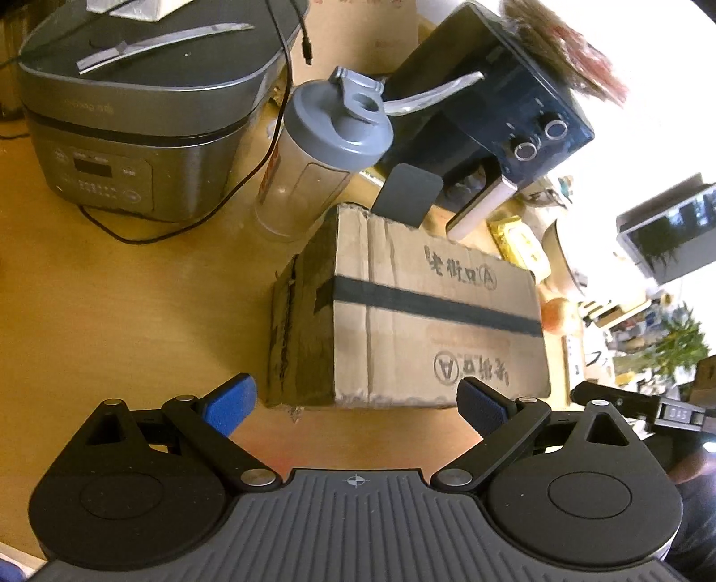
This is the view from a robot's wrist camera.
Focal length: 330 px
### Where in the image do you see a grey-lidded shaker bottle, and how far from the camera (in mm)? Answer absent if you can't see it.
x=322, y=157, 229 millimeters

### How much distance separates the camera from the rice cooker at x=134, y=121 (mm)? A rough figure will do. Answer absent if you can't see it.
151

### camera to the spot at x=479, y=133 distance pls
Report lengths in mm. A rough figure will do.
357

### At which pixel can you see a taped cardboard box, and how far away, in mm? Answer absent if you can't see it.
x=412, y=323, 211 millimeters

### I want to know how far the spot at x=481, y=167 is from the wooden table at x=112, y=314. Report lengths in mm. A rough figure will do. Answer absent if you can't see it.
471

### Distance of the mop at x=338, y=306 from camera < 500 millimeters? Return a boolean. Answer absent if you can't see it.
absent

